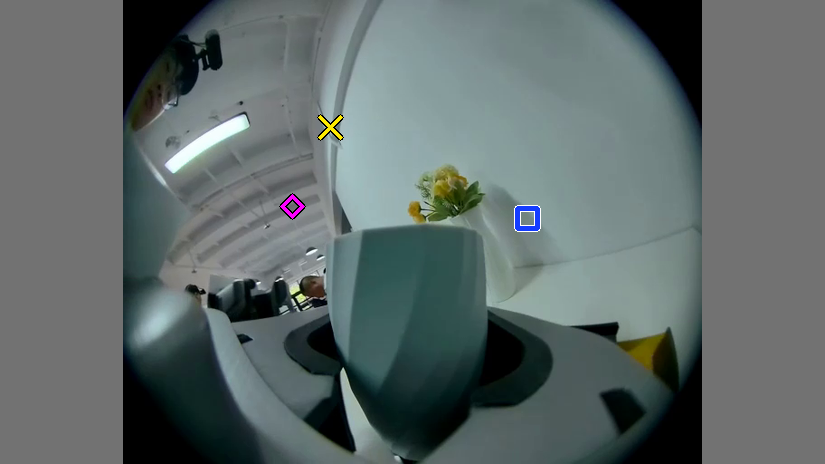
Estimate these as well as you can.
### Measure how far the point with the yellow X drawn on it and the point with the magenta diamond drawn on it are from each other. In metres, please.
3.88

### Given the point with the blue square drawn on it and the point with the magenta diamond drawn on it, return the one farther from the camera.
point with the magenta diamond drawn on it

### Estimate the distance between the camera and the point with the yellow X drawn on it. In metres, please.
0.94

